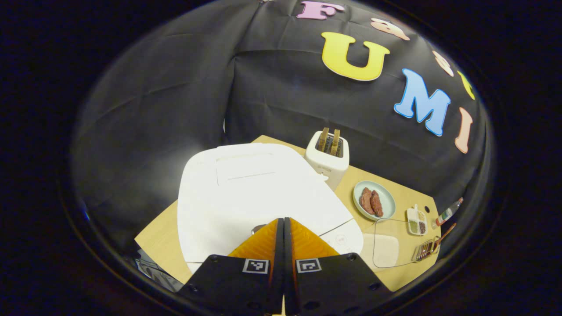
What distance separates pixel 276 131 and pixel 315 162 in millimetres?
465

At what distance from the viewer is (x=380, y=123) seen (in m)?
0.567

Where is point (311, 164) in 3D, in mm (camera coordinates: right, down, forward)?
(90, 17, 419)

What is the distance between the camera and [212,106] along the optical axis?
2.238 feet

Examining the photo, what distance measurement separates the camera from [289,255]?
7.8 cm

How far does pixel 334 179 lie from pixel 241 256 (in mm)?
394

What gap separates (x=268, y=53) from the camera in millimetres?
560

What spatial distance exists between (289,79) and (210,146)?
0.649m

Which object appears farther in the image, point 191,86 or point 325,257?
point 191,86

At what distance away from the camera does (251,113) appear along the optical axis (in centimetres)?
80.0

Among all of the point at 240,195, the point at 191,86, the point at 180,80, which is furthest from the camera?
the point at 191,86

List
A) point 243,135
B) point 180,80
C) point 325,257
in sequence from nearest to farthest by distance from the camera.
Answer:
1. point 325,257
2. point 180,80
3. point 243,135

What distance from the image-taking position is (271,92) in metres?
0.689

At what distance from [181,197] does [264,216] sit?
0.124m

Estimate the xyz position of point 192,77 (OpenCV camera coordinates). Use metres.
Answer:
(-0.450, -0.468, 0.484)

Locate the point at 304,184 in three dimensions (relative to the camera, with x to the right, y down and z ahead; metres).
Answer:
(0.037, 0.047, 0.227)

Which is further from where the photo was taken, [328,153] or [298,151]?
[298,151]

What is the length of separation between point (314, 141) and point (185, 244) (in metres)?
0.489

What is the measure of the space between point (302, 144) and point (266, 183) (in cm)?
60.2

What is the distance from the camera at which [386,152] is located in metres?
0.625

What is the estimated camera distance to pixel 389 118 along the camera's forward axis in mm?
531

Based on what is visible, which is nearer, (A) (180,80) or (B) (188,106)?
(A) (180,80)

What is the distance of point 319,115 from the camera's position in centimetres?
67.6
